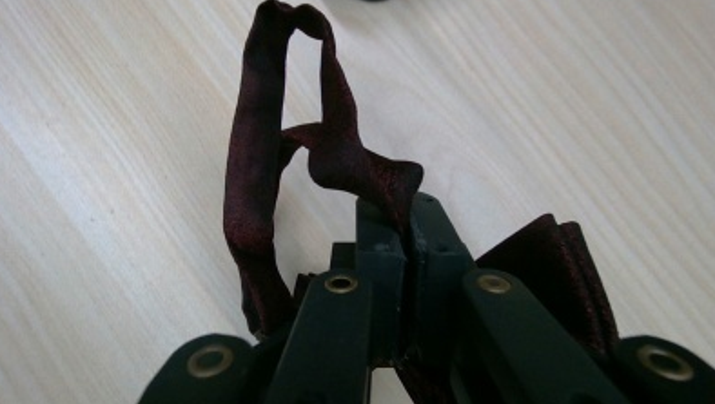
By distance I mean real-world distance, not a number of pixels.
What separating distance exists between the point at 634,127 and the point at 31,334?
296mm

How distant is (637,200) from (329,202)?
16.0 cm

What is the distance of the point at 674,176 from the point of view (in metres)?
0.207

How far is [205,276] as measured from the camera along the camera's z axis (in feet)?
0.551

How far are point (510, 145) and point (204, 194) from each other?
0.148 metres

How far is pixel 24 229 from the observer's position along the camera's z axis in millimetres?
161

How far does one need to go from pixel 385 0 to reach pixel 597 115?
0.126 metres

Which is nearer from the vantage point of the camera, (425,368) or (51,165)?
(425,368)

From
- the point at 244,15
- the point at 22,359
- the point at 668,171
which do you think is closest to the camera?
the point at 22,359

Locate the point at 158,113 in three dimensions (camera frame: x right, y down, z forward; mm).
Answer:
(-88, -40, 175)

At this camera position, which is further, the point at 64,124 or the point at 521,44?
the point at 521,44

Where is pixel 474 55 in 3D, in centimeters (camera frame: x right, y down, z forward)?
(6.0, -7.5, 20.1)

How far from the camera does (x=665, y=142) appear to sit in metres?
0.210

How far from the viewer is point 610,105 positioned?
8.18 inches

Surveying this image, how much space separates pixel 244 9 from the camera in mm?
187

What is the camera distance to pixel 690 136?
0.212m

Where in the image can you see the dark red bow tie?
(274, 162)

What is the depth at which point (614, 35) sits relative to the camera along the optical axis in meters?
0.215
